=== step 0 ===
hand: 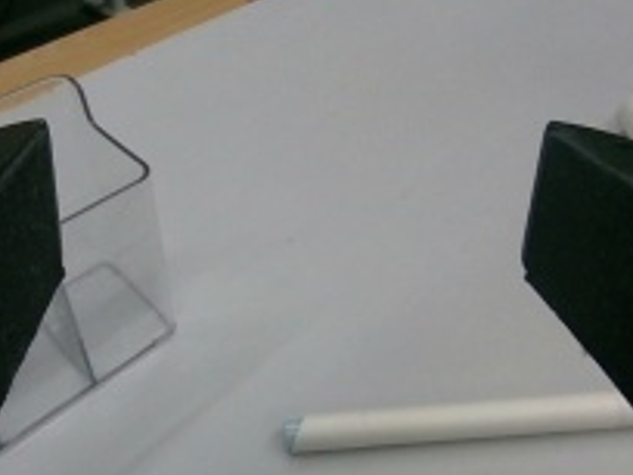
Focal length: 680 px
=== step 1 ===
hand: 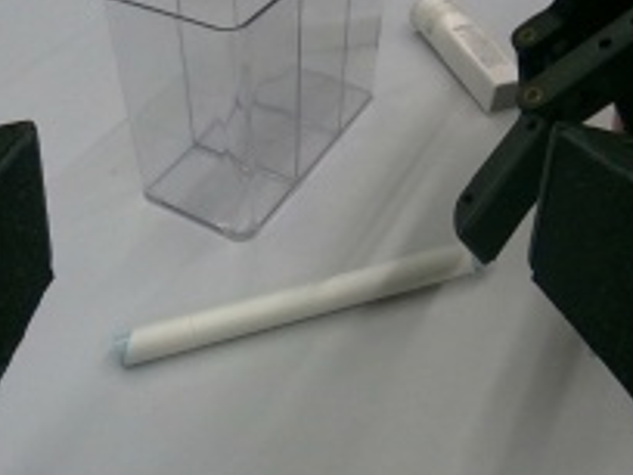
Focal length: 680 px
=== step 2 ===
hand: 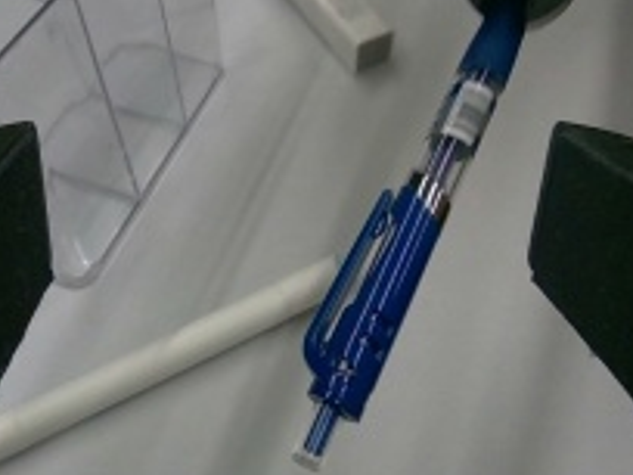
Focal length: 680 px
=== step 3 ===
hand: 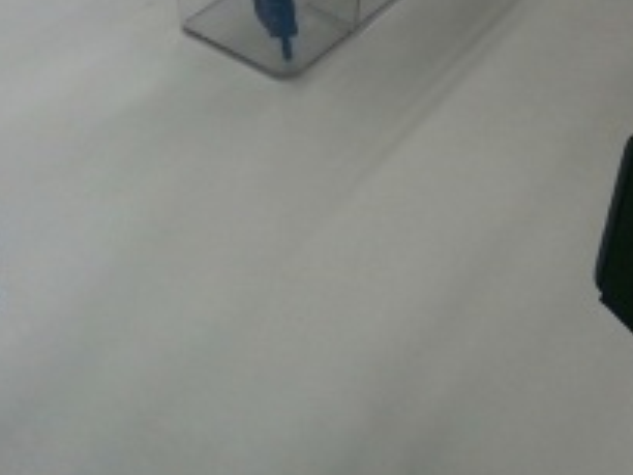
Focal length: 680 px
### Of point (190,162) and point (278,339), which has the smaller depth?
Point (278,339).

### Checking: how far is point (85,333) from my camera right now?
Around 183 mm.

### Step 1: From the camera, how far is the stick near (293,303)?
Around 256 mm.

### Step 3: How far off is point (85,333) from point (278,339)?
Around 53 mm.

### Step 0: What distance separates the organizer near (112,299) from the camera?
Around 249 mm.

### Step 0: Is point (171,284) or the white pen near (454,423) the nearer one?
The white pen near (454,423).

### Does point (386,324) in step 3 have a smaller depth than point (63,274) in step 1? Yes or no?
Yes.

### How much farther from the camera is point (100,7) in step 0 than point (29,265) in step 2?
1817 mm.

